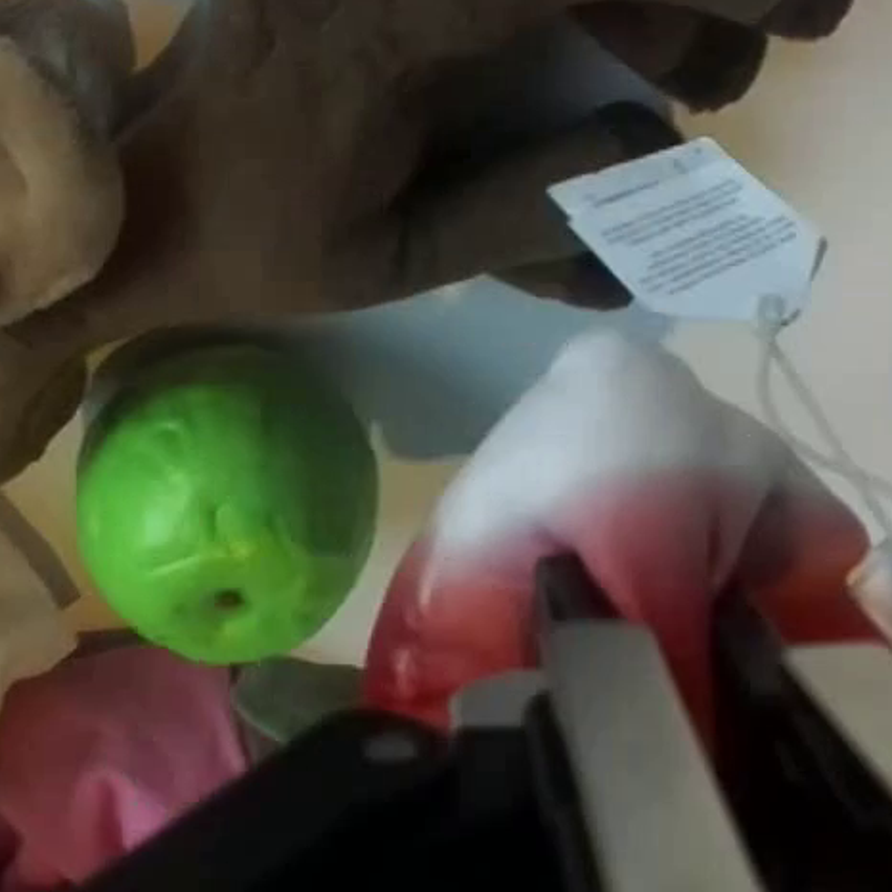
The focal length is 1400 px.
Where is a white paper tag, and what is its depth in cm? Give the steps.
Position in the image: (701, 242)
Edges: (631, 292), (749, 175)
Span in pixels = √((749 − 631)² + (292 − 175)²) = 166 px
Physical span ≈ 3.7 cm
Distance = focal length × physical span ÷ span in pixels = 1400 × 3.7 ÷ 166 = 31.2 cm
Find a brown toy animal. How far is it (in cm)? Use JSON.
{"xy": [259, 194], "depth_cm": 27.9}
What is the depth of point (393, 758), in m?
0.11
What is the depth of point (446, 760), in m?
0.12
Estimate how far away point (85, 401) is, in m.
0.36
